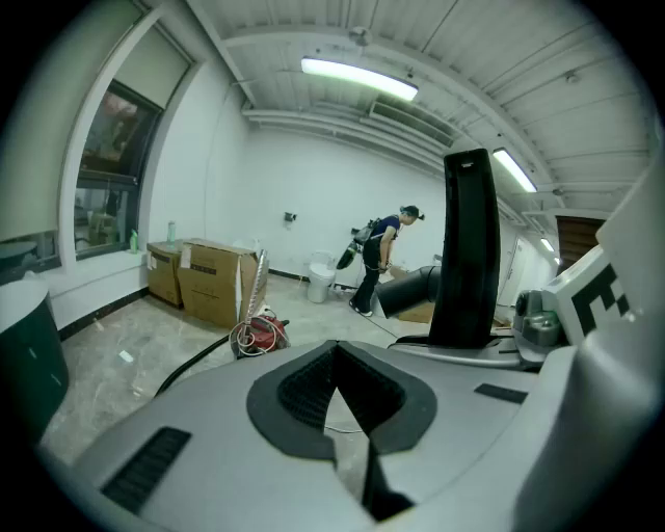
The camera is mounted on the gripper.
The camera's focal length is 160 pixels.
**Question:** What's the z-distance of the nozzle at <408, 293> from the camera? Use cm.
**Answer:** 14.4

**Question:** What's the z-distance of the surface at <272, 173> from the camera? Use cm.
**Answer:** 228.9

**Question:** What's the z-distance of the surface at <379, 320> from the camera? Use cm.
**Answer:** 198.2

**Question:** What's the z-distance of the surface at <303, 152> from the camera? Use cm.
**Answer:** 225.2

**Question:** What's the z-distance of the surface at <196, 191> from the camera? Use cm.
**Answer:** 148.0

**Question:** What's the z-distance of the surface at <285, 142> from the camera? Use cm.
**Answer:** 218.8

